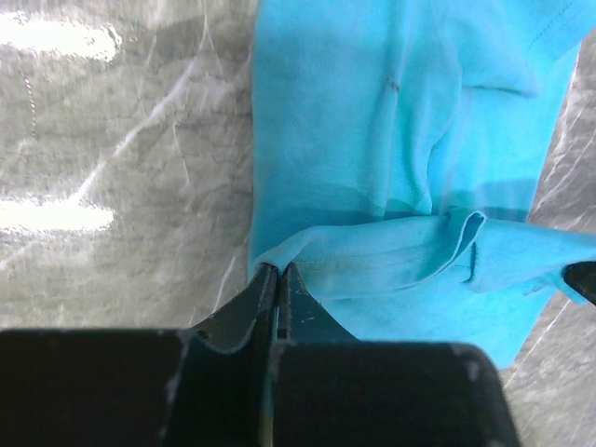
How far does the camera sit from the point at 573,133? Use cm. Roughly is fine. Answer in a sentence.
The depth at the point at 573,133 is 24 cm.
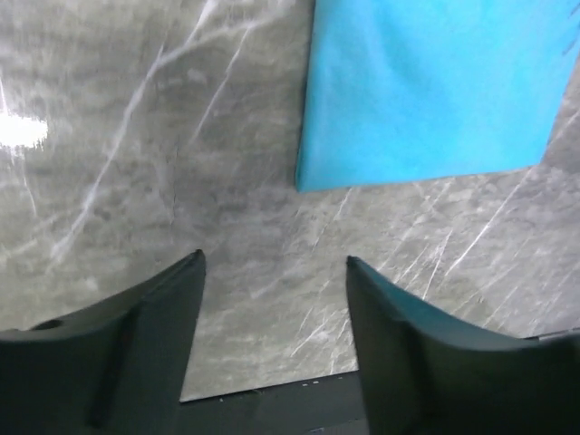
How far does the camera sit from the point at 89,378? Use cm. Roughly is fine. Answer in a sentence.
The depth at the point at 89,378 is 7 cm.
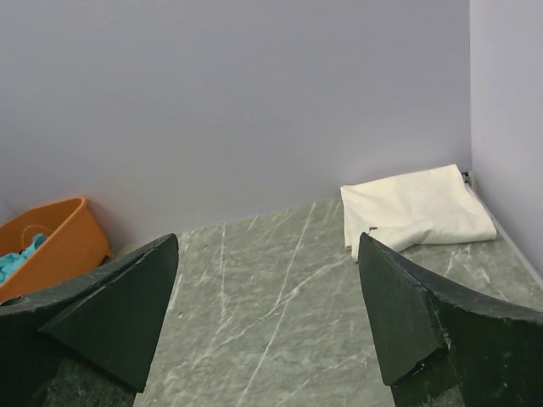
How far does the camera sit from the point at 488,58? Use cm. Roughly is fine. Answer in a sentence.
The depth at the point at 488,58 is 56 cm.
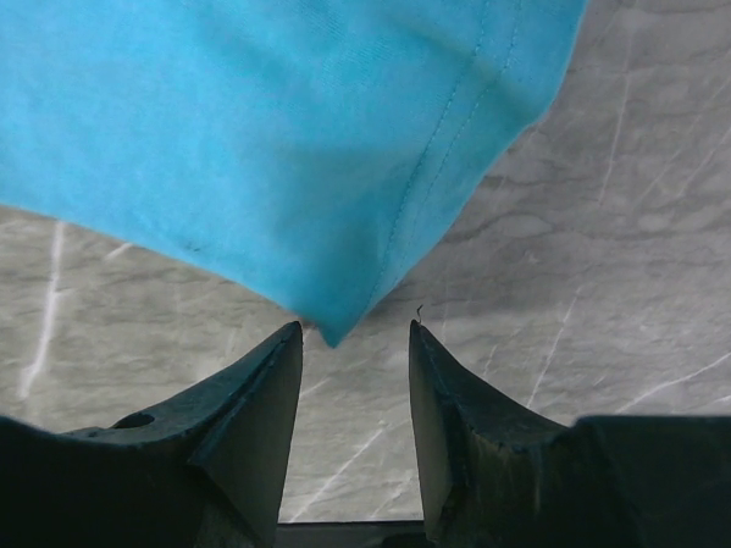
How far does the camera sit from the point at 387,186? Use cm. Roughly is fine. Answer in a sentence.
The depth at the point at 387,186 is 12 cm.
